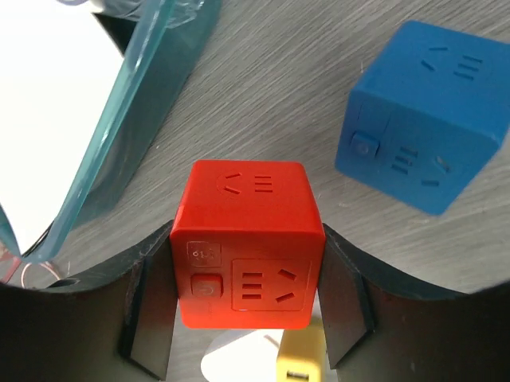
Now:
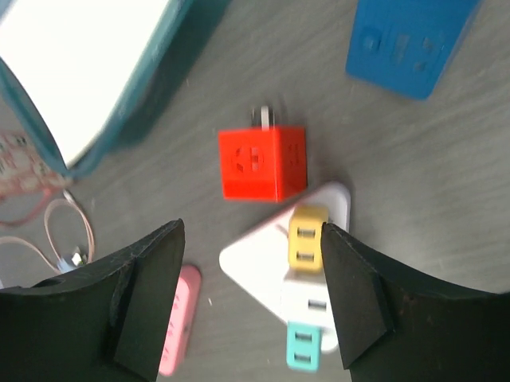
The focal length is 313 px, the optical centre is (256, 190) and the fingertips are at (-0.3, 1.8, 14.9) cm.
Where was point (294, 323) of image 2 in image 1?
out of view
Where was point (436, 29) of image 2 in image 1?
[452, 153]
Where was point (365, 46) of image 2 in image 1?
[359, 150]
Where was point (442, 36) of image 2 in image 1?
[461, 161]
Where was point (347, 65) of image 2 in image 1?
[336, 161]
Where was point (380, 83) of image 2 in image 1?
[380, 191]
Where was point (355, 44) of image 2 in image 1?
[346, 145]
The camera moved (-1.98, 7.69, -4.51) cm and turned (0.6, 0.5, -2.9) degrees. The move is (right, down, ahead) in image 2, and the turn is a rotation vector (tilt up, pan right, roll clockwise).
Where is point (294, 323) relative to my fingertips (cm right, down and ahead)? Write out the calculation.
Same point in image 1: out of view, so can't triangulate
Depth ≈ 23.4 cm
Right of the camera = (x − centre x) × depth ÷ focal length = (294 − 256) × 23.4 ÷ 313 = 2.8 cm
Down from the camera = (y − centre y) × depth ÷ focal length = (323 − 190) × 23.4 ÷ 313 = 9.9 cm
Offset = (right, down, depth) − fingertips = (2.8, 9.9, 23.4) − (-0.3, 1.8, 14.9) = (3.1, 8.1, 8.5) cm
Between the fingers? no
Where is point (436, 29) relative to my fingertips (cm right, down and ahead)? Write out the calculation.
Same point in image 1: (452, 153)
Lens distortion: small
Corrected for the turn = (452, 153) rotated by (-0.6, -0.5, 2.9) degrees = (450, 166)
Parallax in y = 166 − 29 = 137 px
Pixels from centre = 166 − 190 = -24 px
Depth = (focal length × move down − pixels from centre × move ahead) ÷ parallax = (313 × 7.69 − (-24) × (-4.51)) ÷ 137 = (2406.97 − 108.24) ÷ 137 = 2298.73 ÷ 137 = 16.8 cm
Right of the camera ≈ 9.8 cm
Down from the camera ≈ -8.8 cm
Offset = (right, down, depth) − fingertips = (9.8, -8.8, 16.8) − (-0.3, 1.8, 14.9) = (10.1, -10.6, 1.9) cm
Between the fingers? no
